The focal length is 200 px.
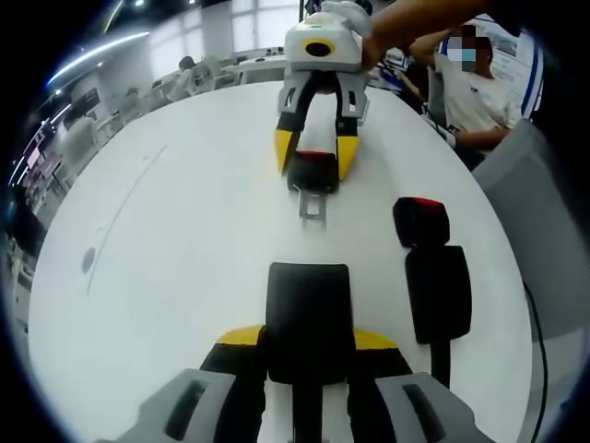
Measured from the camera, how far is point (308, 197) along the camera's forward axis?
0.188 metres

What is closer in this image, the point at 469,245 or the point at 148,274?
the point at 148,274

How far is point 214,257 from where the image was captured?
6.08 inches

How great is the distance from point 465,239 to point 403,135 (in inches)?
9.08

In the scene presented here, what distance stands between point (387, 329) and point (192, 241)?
0.599ft

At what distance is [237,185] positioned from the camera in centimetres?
20.4

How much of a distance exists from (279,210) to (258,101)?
0.366 m

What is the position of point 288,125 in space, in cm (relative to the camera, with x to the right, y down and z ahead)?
(-1.7, -12.4, 19.0)

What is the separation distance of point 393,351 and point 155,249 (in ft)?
0.698

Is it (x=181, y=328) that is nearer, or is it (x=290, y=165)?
(x=181, y=328)

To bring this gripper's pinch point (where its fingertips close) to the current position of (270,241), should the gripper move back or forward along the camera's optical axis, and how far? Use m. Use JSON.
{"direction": "forward", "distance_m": 0.049}

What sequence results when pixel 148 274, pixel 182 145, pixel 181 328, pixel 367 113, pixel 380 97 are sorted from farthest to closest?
pixel 380 97 > pixel 367 113 > pixel 182 145 > pixel 148 274 > pixel 181 328

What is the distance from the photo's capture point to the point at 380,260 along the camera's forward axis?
6.14 inches

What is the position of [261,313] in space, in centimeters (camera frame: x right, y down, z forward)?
(-3.1, 5.4, 13.1)

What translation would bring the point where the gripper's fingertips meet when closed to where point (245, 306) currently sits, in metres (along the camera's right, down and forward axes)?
(-0.046, -0.008, 0.018)

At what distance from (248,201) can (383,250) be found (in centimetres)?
13.7

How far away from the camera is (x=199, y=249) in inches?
6.22

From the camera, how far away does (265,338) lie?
3.77 inches

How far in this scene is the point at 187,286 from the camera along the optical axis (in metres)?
0.139

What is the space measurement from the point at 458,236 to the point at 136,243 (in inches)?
14.21

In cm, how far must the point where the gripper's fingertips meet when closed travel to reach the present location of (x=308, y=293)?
2.8

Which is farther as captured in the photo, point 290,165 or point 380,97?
point 380,97

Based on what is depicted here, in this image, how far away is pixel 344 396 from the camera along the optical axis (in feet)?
0.321

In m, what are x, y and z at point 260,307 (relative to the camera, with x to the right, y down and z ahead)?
(-0.032, 0.050, 0.134)

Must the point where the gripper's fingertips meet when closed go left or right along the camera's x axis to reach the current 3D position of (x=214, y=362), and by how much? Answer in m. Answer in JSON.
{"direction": "left", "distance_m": 0.043}

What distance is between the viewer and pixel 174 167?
231mm

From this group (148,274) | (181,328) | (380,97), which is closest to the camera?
(181,328)
